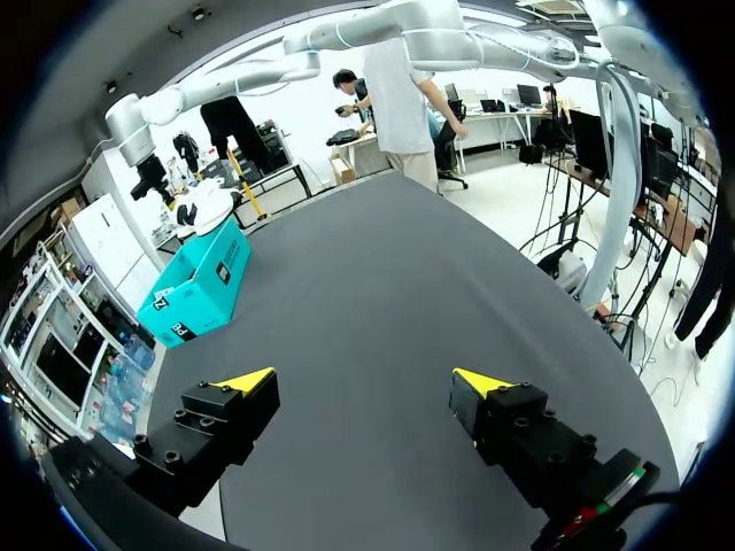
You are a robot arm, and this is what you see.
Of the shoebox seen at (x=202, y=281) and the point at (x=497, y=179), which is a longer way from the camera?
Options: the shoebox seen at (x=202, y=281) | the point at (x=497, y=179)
the point at (x=497, y=179)
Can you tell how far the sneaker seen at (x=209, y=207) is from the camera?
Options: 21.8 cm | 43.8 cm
43.8 cm
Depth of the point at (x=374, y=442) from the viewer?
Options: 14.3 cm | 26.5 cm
26.5 cm
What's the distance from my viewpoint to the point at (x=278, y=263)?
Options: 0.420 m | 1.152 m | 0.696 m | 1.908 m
0.696 m
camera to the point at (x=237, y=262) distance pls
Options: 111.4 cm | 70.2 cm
70.2 cm
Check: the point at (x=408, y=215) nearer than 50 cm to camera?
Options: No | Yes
No
